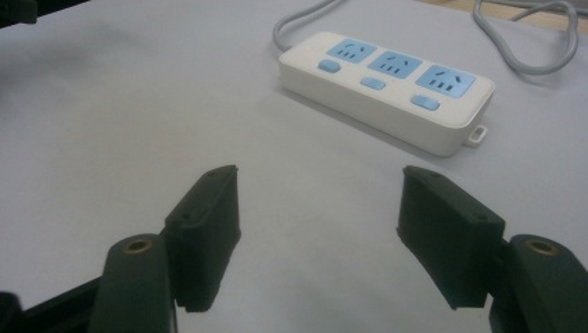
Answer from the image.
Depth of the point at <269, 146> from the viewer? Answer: 23.7cm.
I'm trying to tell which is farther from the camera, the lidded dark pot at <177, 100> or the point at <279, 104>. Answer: Can't see any lidded dark pot.
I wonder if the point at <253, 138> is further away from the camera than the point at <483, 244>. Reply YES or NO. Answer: YES.
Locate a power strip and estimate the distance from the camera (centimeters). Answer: <388, 90>, 22.4cm
